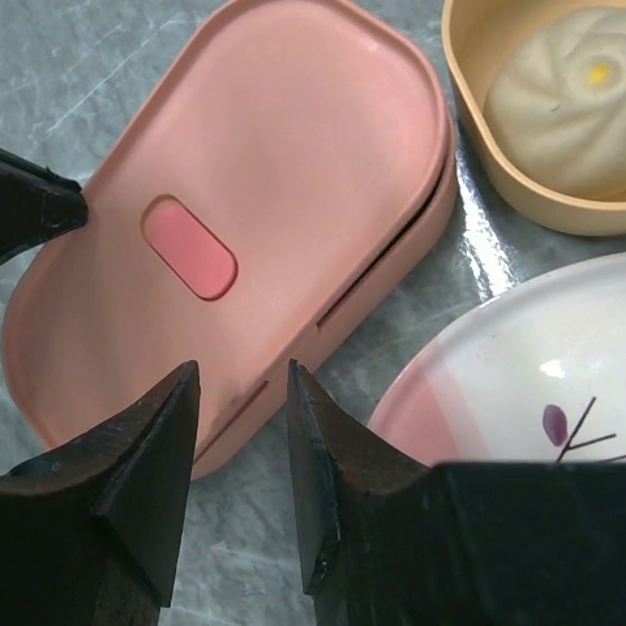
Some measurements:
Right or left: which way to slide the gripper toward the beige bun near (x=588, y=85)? right
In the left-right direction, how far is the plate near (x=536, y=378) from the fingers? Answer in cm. right 9.8
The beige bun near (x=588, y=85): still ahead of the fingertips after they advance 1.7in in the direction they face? Yes
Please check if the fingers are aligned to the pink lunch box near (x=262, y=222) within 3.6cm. Yes
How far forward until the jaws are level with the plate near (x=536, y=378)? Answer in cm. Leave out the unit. 1.1
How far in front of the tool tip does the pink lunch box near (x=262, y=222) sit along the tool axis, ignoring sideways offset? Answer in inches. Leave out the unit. 2.0
